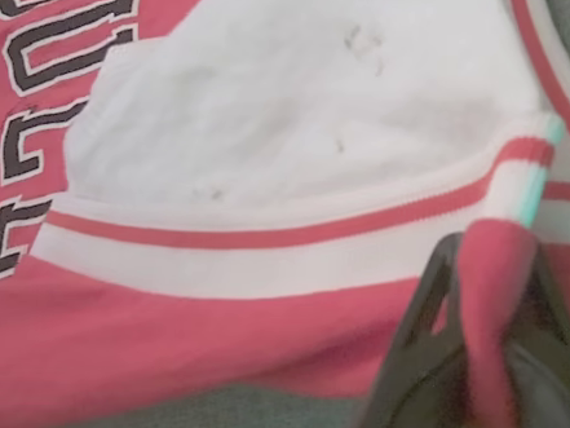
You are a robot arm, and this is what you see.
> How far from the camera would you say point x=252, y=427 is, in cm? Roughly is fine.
17
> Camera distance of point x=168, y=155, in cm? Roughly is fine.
19
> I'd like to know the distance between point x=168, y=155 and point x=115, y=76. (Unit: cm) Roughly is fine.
4
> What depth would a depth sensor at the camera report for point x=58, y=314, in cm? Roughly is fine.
20
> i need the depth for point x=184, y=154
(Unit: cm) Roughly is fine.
19
